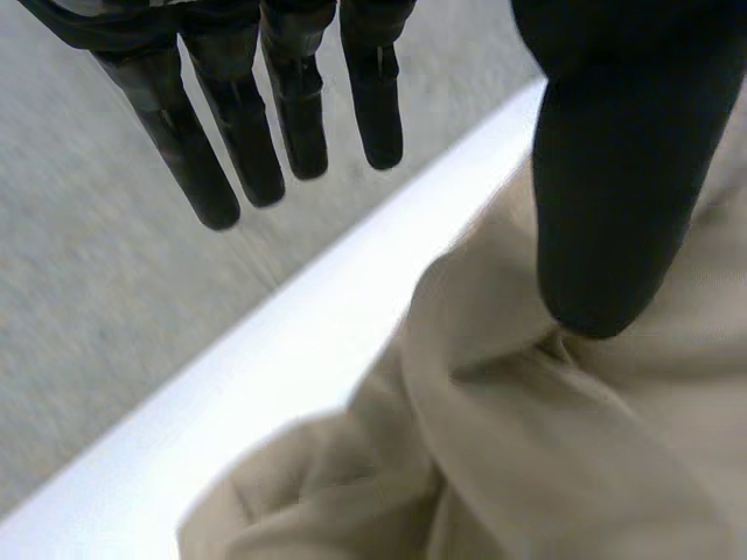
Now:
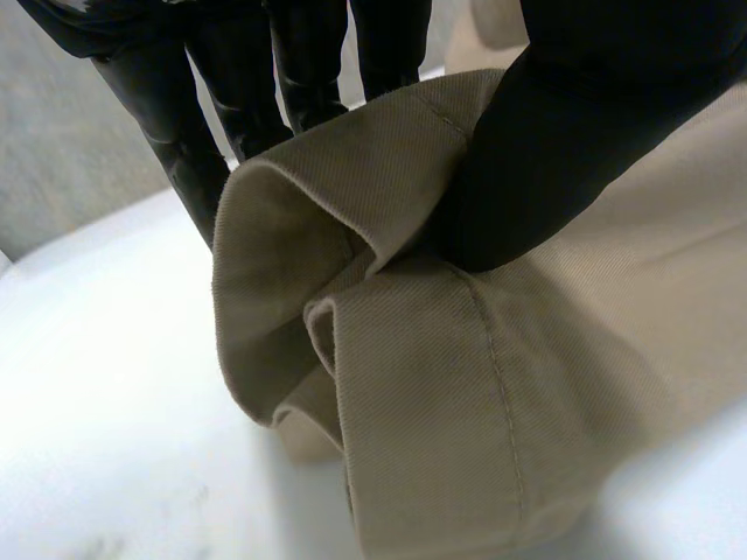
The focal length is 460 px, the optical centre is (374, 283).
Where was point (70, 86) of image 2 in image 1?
out of view
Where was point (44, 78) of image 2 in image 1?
out of view
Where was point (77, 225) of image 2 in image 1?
out of view
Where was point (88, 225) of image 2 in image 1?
out of view
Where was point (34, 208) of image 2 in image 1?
out of view
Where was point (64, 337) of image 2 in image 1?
out of view
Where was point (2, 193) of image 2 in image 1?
out of view
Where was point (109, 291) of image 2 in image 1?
out of view
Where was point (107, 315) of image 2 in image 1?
out of view
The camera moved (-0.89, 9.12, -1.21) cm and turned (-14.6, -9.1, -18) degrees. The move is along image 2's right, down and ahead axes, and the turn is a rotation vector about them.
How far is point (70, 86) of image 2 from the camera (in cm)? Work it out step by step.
Match in image 1: out of view, so can't triangulate
Depth ≈ 56.8 cm
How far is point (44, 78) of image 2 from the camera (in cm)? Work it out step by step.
Match in image 1: out of view, so can't triangulate
Depth ≈ 55.7 cm
